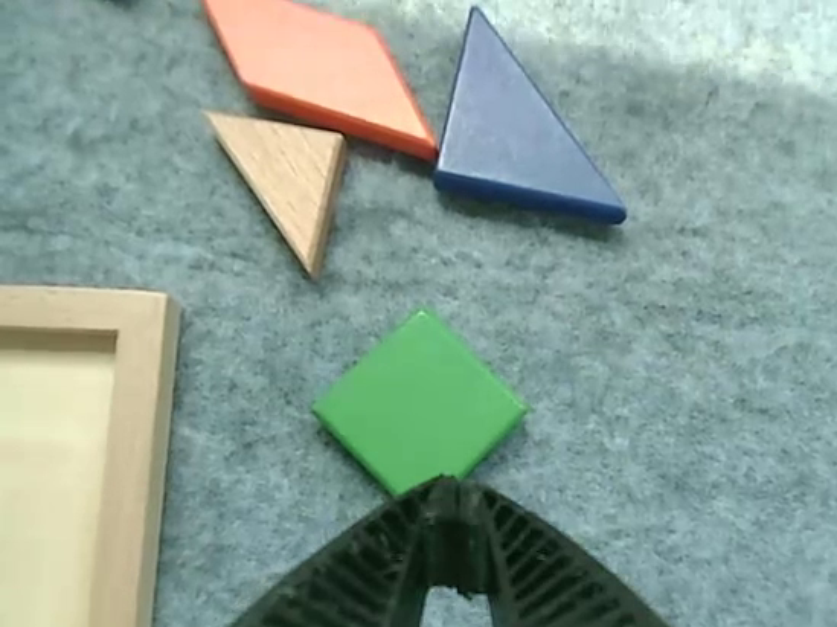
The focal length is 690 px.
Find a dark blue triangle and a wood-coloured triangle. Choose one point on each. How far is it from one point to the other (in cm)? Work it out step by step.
Dark blue triangle: pixel (511, 138), depth ≈ 16.9 cm
Wood-coloured triangle: pixel (291, 174), depth ≈ 16.4 cm
Gap across the image ≈ 5.3 cm
Depth gap = 16.9 - 16.4 = 0.5 cm
Distance = sqrt(gap across the image^2 + depth gap^2) = sqrt(5.3^2 + 0.5^2) = 5.3 cm
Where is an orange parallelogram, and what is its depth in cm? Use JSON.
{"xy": [322, 69], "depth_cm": 16.9}
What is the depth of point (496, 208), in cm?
17.5
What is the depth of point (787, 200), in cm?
18.2
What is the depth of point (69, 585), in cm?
15.2
